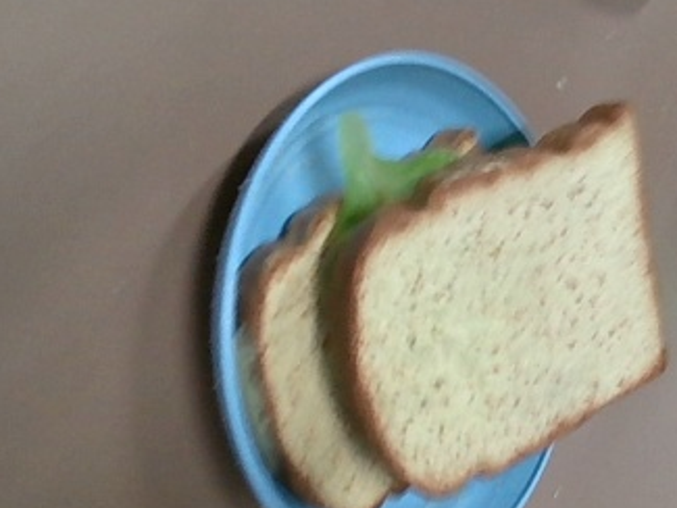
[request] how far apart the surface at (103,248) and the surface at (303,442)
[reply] 0.086 m
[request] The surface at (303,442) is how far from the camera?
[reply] 0.266 m
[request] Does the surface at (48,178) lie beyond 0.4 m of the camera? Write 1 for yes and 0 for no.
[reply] 0
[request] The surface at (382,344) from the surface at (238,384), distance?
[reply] 0.048 m
